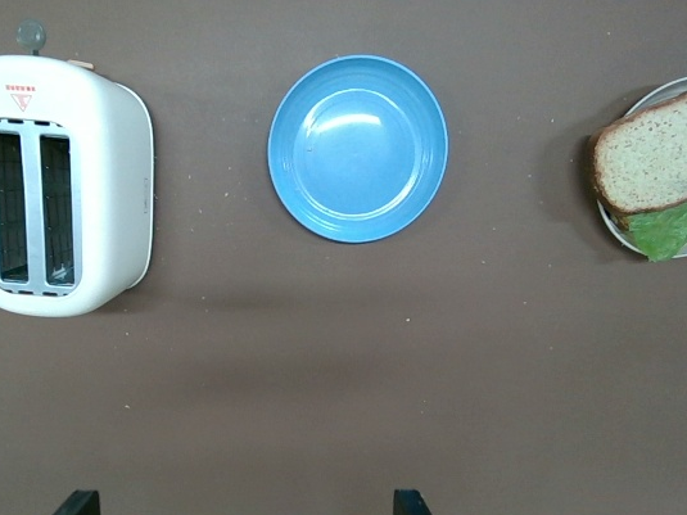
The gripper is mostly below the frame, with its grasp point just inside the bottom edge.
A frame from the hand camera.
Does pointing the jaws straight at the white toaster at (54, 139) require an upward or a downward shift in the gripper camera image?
Up.
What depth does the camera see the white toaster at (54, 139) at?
17.2in.
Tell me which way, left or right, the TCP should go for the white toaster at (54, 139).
Left.
